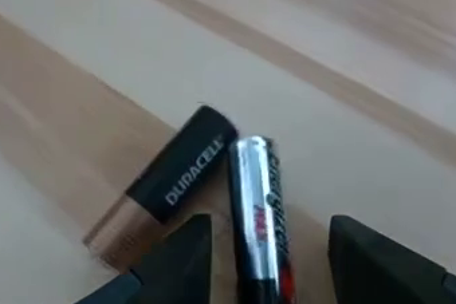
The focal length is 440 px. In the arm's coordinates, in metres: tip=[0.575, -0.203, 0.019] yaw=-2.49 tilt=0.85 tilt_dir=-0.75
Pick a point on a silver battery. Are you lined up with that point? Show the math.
Silver battery: pixel (259, 236)
Going straight down, the gripper lands at: (270, 231)
Offset right in the image ≈ -0.002 m
Offset up in the image ≈ -0.004 m
Image right, in the arm's axes = (cos(yaw), sin(yaw)) = (cos(-2.49), sin(-2.49)) = (-0.795, -0.606)
Image up, in the arm's axes = (-sin(yaw), cos(yaw)) = (0.606, -0.795)
Move = offset right × image right + offset up × image up = -0.002 × (-0.795, -0.606) + (-0.004) × (0.606, -0.795) = (-0.001, 0.004) m
New position = tip + move = (0.575, -0.203) + (-0.001, 0.004) = (0.574, -0.199) m
Distance to move = √((-0.001)² + 0.004²) = 0.004 m
Lined up (within 0.02 m)? 0.004 < 0.02, so yes
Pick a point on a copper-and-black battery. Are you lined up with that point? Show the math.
Copper-and-black battery: pixel (162, 189)
Going straight down, the gripper lands at: (270, 231)
Offset right in the image ≈ -0.025 m
Offset up in the image ≈ 0.008 m
Image right, in the arm's axes = (cos(yaw), sin(yaw)) = (cos(-2.49), sin(-2.49)) = (-0.795, -0.606)
Image up, in the arm's axes = (-sin(yaw), cos(yaw)) = (0.606, -0.795)
Move = offset right × image right + offset up × image up = -0.025 × (-0.795, -0.606) + 0.008 × (0.606, -0.795) = (0.025, 0.009) m
New position = tip + move = (0.575, -0.203) + (0.025, 0.009) = (0.600, -0.194) m
Distance to move = √(0.025² + 0.009²) = 0.027 m
Lined up (within 0.02 m)? 0.027 ≥ 0.02, so no
